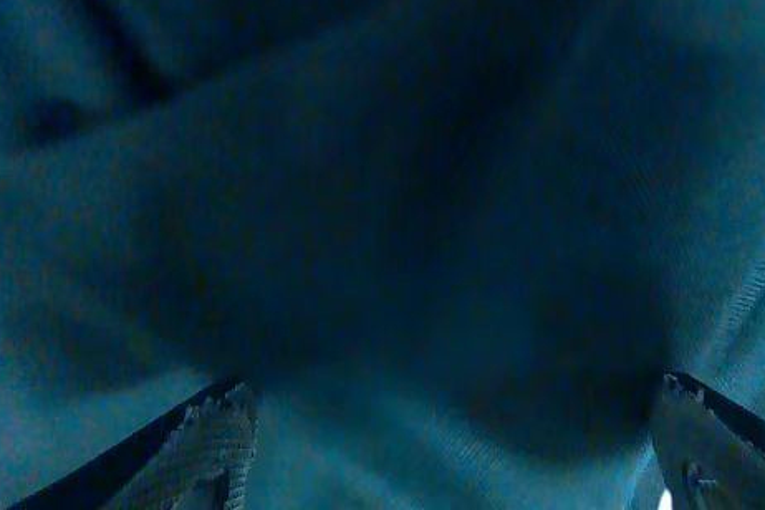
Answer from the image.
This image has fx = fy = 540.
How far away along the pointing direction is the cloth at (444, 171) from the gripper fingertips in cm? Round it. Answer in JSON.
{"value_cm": 2}
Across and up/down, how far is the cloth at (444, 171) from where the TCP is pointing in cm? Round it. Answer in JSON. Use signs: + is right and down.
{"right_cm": 0, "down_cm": -4}
